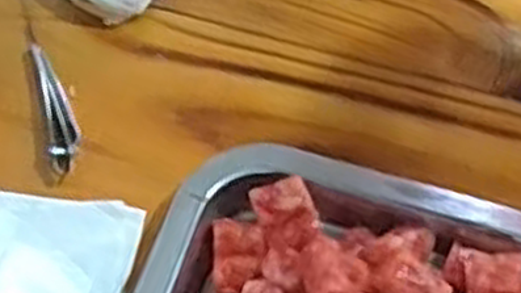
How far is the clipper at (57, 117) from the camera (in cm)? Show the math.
Endpoints: (37, 42), (57, 175)
True size ≈ 5.7 cm
Size in pixels = sqrt((57 - 37)^2 + (175 - 42)^2) = 134 px
Focal length ≈ 990 px
Depth = focal length * true size / size in pixels = 990 * 5.7 / 134 = 42.1 cm
